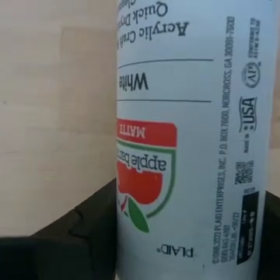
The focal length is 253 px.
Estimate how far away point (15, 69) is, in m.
0.088
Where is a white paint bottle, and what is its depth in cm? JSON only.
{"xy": [193, 133], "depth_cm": 6.1}
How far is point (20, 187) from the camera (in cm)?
9.6
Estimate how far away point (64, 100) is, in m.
0.091
